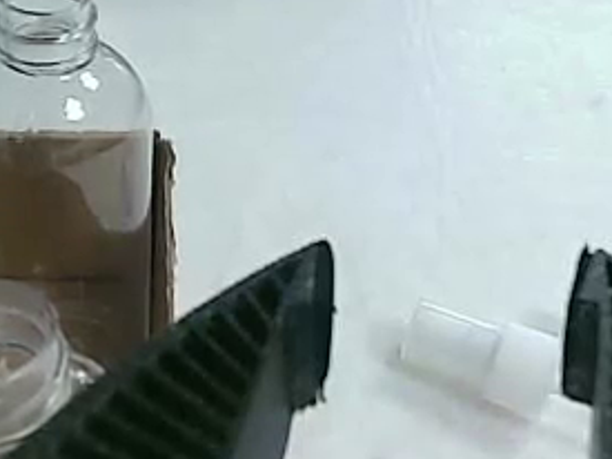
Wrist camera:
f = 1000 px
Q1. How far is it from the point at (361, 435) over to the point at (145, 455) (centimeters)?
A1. 20.0

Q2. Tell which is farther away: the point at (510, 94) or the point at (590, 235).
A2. point at (510, 94)

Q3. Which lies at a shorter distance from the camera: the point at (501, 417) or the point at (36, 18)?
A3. point at (36, 18)

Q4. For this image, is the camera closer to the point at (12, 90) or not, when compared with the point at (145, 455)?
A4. No.

